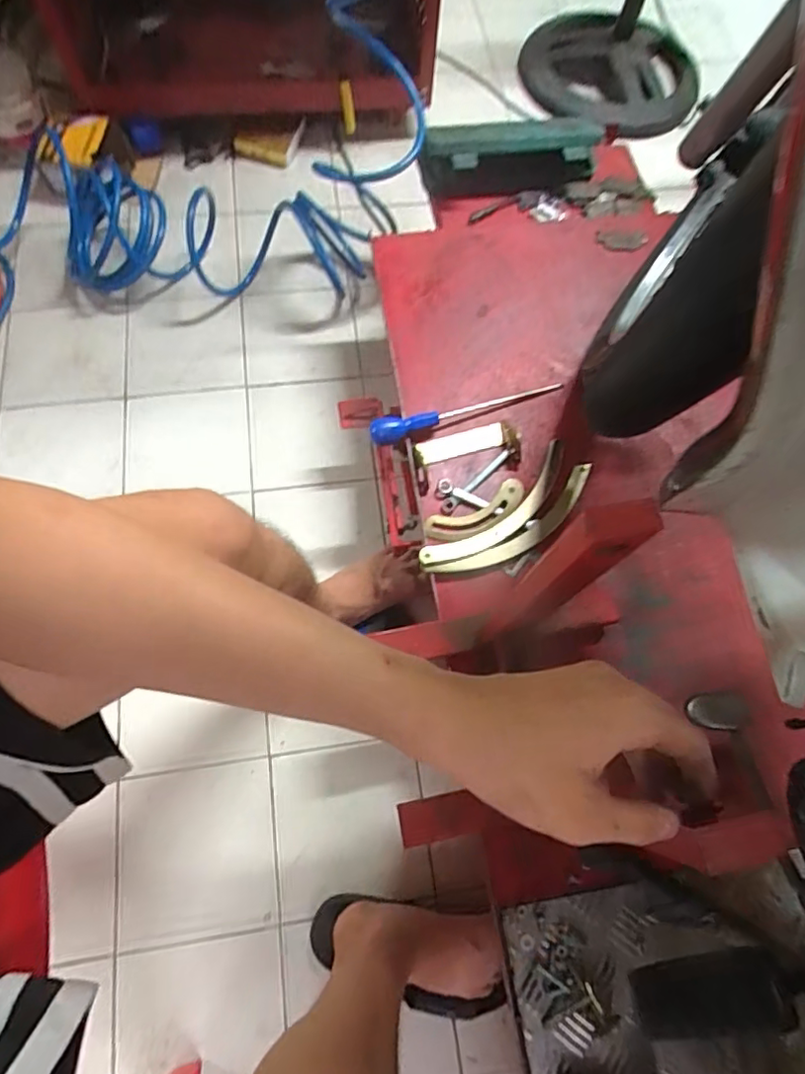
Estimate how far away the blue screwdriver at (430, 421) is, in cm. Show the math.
Edges: (370, 424), (563, 387)
Physical size parallel to the image plane: about 26.4 cm
Apparent size = sqrt((563 - 370)^2 + (424 - 387)^2) = 197 px
Focal length: about 560 px
Distance = focal length * physical size / apparent size = 560 * 26.4 / 197 = 75.0 cm
